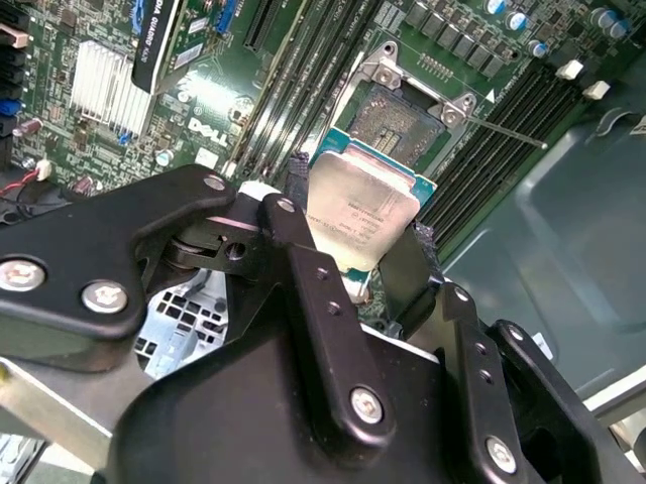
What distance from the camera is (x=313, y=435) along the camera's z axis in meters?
0.061

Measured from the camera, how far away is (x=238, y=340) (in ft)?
0.237

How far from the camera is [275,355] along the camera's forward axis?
0.070 metres

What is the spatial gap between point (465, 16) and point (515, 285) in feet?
0.489

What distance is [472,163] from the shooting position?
252 millimetres

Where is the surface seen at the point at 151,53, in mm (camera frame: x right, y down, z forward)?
(-70, -77, 164)

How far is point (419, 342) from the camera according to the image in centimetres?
11.4

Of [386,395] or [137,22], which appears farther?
[137,22]

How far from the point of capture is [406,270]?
0.142 m

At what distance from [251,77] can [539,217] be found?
0.619 ft

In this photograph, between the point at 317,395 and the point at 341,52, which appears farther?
the point at 341,52

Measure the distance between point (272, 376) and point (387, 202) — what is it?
9.2cm

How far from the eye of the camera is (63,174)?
0.916 feet

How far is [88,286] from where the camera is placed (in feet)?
0.200

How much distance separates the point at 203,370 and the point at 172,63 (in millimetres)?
151

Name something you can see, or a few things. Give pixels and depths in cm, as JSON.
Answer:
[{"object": "open socket", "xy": [404, 121], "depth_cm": 24.1}]

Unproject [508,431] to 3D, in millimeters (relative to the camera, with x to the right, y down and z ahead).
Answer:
(34, 35, 72)

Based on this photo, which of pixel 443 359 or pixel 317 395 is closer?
pixel 317 395
